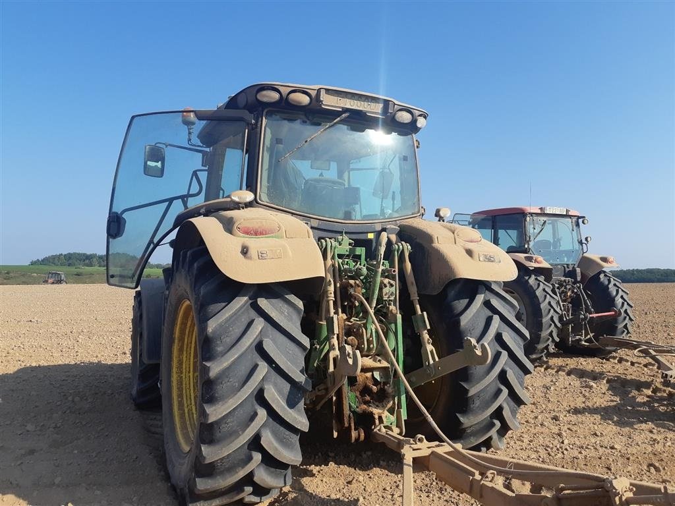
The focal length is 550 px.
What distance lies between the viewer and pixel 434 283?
3.30 meters

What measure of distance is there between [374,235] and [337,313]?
779mm

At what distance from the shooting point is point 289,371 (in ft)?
8.46

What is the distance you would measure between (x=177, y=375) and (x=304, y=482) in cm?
100

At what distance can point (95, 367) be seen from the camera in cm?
655

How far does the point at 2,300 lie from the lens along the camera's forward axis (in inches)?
749

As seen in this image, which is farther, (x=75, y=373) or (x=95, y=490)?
(x=75, y=373)

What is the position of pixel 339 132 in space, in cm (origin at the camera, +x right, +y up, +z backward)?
(1, 86, -387)

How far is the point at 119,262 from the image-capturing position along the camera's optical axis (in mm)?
4707

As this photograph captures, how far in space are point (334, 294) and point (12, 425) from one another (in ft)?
9.48

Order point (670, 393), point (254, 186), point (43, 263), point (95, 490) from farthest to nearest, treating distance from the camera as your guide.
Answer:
point (43, 263)
point (670, 393)
point (254, 186)
point (95, 490)

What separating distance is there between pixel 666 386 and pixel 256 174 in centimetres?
494

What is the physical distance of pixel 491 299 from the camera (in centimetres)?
333

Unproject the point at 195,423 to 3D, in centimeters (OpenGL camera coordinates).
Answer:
(-81, -97, -312)

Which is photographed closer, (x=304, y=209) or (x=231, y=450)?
(x=231, y=450)

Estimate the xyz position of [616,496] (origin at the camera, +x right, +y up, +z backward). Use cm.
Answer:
(88, -77, -172)

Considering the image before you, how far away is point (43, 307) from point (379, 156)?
15.2 m

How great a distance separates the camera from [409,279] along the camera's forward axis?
335 centimetres

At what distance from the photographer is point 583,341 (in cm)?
821

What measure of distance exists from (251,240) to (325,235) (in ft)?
3.01

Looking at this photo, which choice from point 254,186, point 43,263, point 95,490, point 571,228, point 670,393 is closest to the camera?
point 95,490

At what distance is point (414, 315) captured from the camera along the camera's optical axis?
3.24 metres

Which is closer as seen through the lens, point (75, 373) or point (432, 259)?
point (432, 259)
